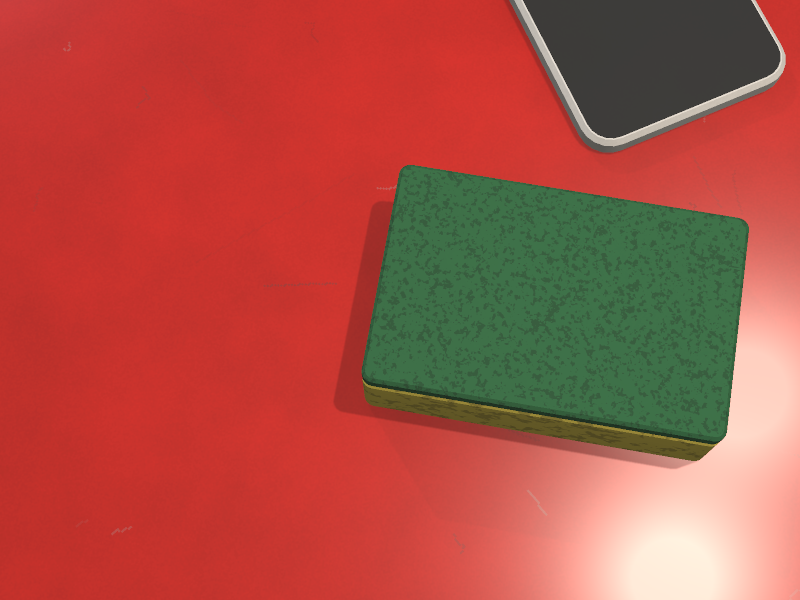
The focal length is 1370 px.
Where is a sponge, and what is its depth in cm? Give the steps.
Position in the image: (557, 313)
Edges: (378, 284), (736, 342)
Apparent size = √((736 − 378)² + (342 − 284)²) = 363 px
Real size ≈ 10.1 cm
Depth = focal length × real size / apparent size = 1370 × 10.1 / 363 = 38.1 cm
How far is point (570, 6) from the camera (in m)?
0.437
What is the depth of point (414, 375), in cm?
37.7
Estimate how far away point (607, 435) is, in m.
0.388
